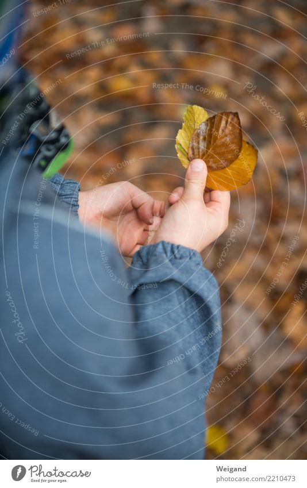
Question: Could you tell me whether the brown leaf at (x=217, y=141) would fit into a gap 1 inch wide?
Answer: No

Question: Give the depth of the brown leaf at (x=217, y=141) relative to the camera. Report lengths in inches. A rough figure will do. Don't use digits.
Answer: Thirty inches

